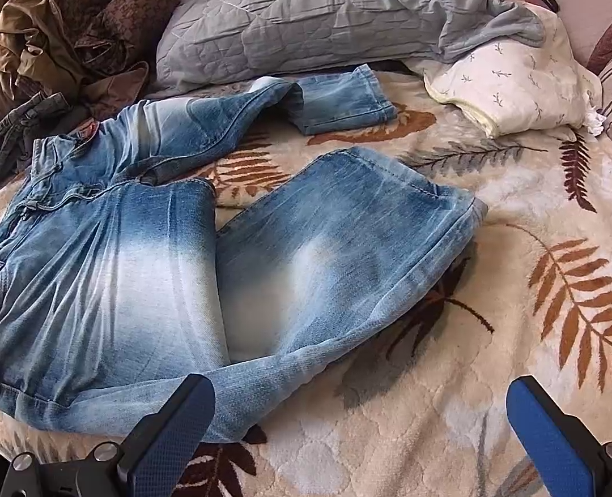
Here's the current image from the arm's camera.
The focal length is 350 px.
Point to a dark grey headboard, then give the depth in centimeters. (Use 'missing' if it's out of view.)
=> missing
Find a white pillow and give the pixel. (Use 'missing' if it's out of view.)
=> (x=517, y=85)
